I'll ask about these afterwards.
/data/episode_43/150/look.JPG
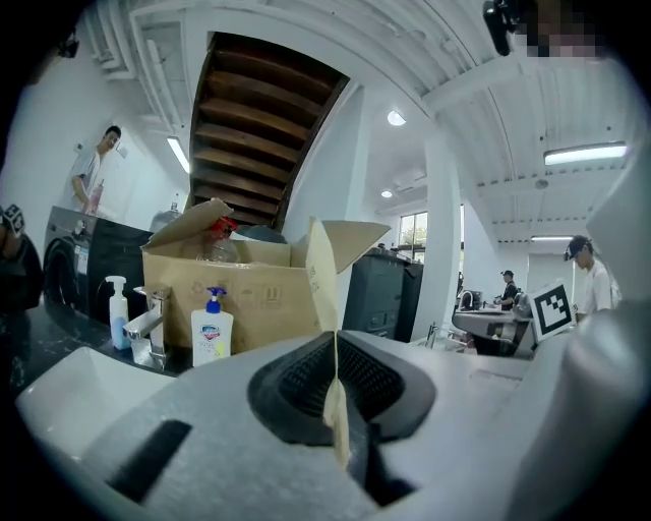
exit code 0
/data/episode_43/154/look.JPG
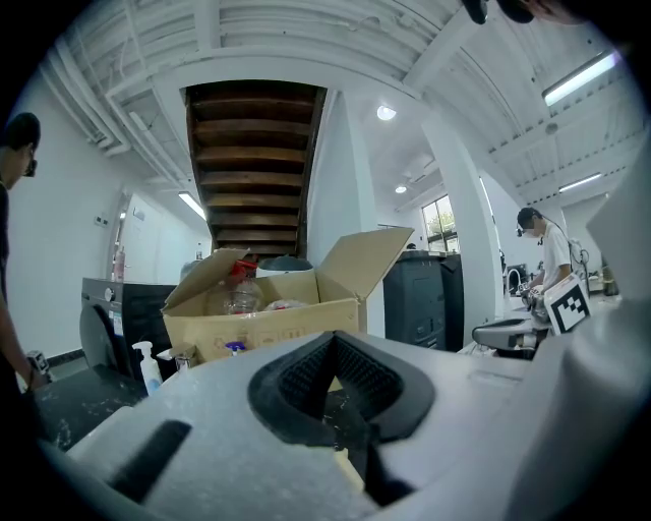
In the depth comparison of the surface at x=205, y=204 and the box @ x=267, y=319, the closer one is the box @ x=267, y=319.
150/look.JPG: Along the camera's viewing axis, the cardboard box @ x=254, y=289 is 348 mm out.
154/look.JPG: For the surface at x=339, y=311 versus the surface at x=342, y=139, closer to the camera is the surface at x=339, y=311.
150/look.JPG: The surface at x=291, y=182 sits 1735 mm from the camera.
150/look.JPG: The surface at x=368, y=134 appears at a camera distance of 847 mm.
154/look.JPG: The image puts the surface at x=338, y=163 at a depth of 1006 mm.
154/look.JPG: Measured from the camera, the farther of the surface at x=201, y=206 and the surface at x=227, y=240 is the surface at x=227, y=240.
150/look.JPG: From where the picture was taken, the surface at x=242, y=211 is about 2026 mm away.
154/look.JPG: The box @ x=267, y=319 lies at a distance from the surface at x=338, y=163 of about 1098 mm.
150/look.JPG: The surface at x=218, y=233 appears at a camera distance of 633 mm.
